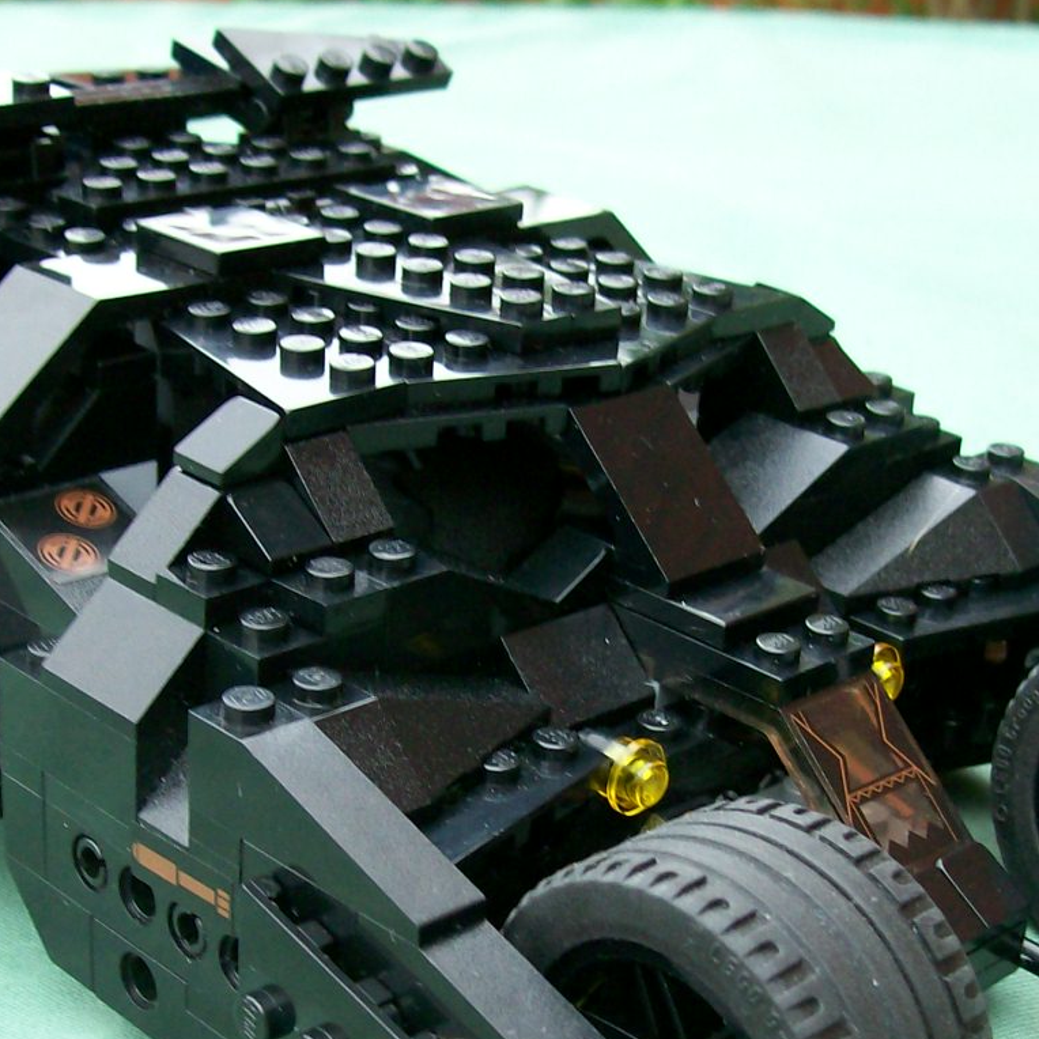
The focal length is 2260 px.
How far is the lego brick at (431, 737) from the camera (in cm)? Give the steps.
Edges: (387, 797), (526, 690)
True size ≈ 1.7 cm
Size in the image = √((526 − 387)² + (797 − 690)²) = 175 px
Depth = focal length × true size ÷ size in the image = 2260 × 1.7 ÷ 175 = 22.0 cm
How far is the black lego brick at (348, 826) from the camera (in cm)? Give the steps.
Edges: (272, 727), (453, 916)
True size ≈ 2.4 cm
Size in the image = √((453 − 272)² + (916 − 727)²) = 262 px
Depth = focal length × true size ÷ size in the image = 2260 × 2.4 ÷ 262 = 20.7 cm
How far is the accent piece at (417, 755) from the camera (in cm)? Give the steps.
Edges: (388, 797), (526, 691)
True size ≈ 1.7 cm
Size in the image = √((526 − 388)² + (797 − 691)²) = 174 px
Depth = focal length × true size ÷ size in the image = 2260 × 1.7 ÷ 174 = 22.1 cm
